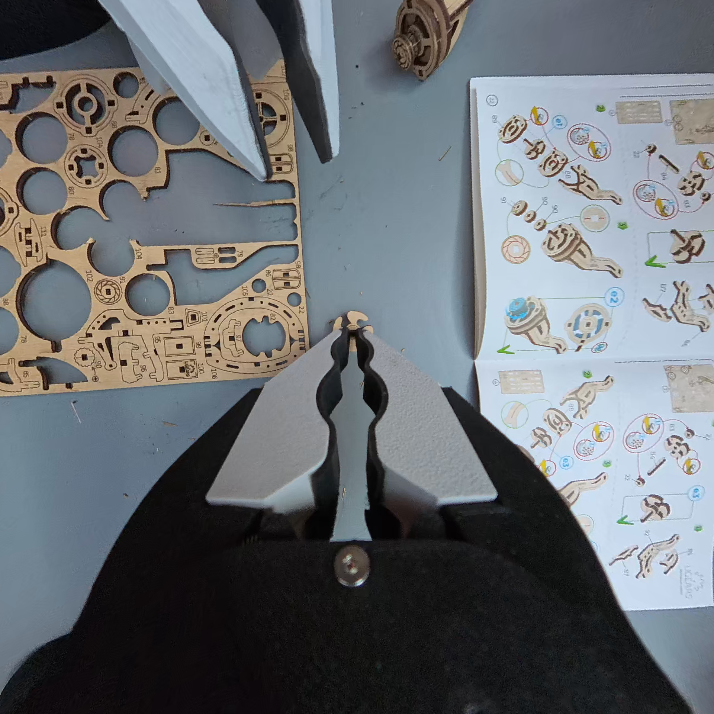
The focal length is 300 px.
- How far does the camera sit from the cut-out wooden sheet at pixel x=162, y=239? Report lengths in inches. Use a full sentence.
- Along the camera's viewing axis, the cut-out wooden sheet at pixel x=162, y=239 is 6.4 in out.
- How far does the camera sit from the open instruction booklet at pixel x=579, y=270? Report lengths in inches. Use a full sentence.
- Along the camera's viewing axis, the open instruction booklet at pixel x=579, y=270 is 6.0 in out.
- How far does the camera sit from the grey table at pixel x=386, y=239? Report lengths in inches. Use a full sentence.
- Along the camera's viewing axis, the grey table at pixel x=386, y=239 is 6.6 in out.
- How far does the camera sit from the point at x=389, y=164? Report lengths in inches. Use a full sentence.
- Along the camera's viewing axis, the point at x=389, y=164 is 6.5 in out.
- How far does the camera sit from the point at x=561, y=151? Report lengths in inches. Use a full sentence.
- Along the camera's viewing axis, the point at x=561, y=151 is 6.2 in out.
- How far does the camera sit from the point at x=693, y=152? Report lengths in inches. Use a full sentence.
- Along the camera's viewing axis, the point at x=693, y=152 is 6.2 in out.
